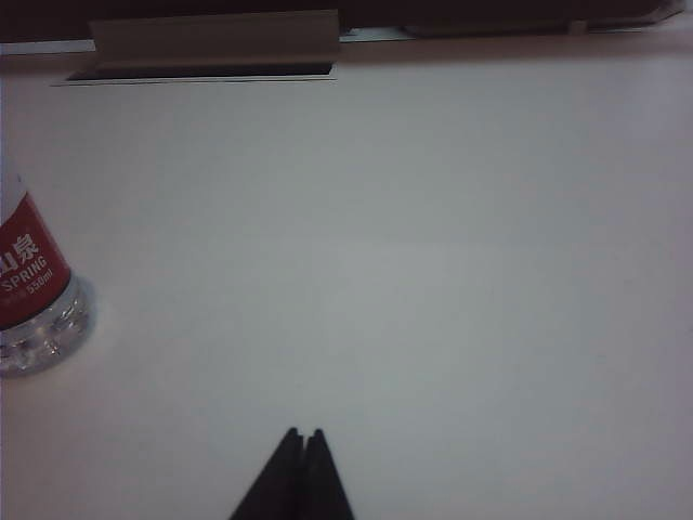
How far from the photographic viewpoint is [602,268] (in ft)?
0.979

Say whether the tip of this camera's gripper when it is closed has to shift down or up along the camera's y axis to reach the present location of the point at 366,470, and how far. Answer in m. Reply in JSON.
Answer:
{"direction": "down", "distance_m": 0.053}

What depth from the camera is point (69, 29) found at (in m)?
0.759

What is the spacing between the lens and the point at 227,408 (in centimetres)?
24.2

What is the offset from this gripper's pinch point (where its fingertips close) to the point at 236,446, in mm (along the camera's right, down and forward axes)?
(-44, 49, 130)

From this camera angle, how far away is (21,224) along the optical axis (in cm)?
23.7

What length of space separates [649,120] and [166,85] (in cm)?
56.2

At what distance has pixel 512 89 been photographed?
1.761ft

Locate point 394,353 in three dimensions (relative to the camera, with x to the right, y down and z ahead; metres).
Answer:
(0.022, 0.050, 0.260)

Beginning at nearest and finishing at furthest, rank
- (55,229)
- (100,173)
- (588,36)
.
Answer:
(55,229), (100,173), (588,36)

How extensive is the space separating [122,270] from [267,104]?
29.8cm

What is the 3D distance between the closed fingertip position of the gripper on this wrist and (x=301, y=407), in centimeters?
14.8

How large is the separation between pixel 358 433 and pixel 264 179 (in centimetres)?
26.2

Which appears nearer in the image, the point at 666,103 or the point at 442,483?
the point at 442,483

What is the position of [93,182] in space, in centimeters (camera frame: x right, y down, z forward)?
(-23.5, -6.9, 44.9)

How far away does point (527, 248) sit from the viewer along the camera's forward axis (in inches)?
12.55

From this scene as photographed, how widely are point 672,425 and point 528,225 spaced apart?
0.156 m

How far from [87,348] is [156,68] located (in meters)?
0.555

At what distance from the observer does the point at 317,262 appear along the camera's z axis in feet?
1.071

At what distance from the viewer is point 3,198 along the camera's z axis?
226 millimetres

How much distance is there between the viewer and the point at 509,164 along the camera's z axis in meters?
0.409

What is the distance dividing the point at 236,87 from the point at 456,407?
522 millimetres

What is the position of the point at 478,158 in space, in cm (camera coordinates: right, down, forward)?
(10.7, -8.5, 42.1)

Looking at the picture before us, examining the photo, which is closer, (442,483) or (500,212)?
(442,483)

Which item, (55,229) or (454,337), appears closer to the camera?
(454,337)

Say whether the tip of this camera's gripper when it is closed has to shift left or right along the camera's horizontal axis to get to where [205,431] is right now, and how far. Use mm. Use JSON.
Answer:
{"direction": "left", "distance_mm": 61}

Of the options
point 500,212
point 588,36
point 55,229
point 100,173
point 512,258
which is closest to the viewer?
point 512,258
